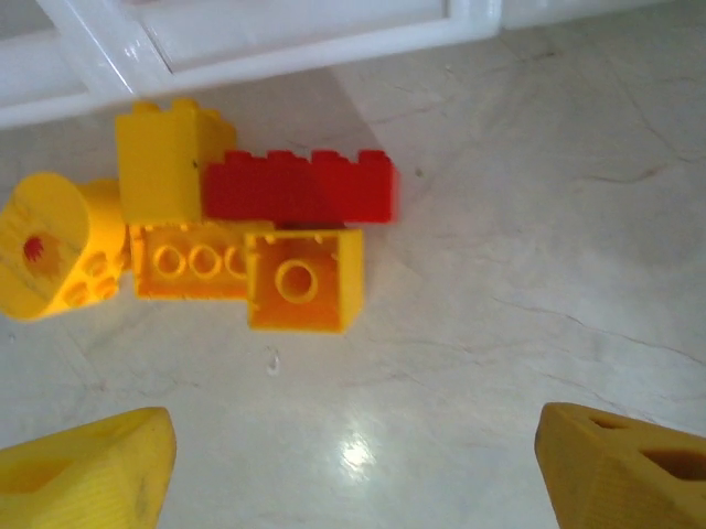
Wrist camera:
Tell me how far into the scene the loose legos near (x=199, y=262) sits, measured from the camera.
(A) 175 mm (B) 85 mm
A
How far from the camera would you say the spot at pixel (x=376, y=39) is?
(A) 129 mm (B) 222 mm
A
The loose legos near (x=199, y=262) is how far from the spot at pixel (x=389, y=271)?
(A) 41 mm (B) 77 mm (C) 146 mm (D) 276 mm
B
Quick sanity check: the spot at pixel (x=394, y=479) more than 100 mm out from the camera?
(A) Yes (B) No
A
